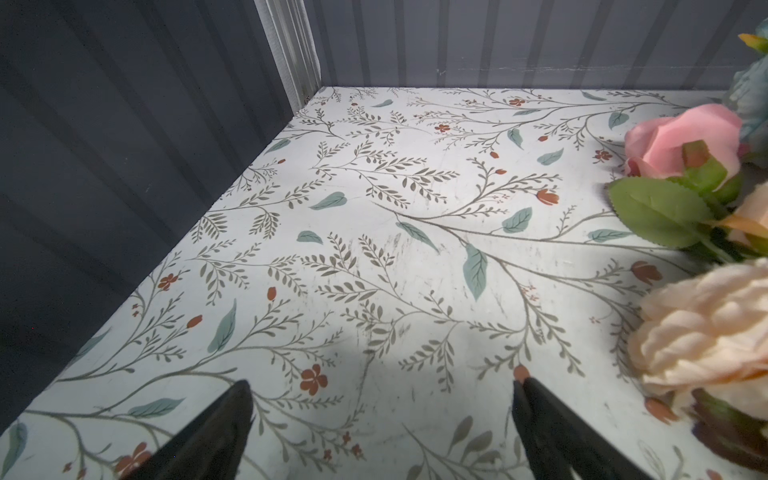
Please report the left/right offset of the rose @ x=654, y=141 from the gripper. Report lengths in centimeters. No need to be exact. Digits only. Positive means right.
18

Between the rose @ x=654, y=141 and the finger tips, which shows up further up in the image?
The rose @ x=654, y=141.

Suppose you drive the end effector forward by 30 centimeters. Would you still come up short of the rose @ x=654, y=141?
No.

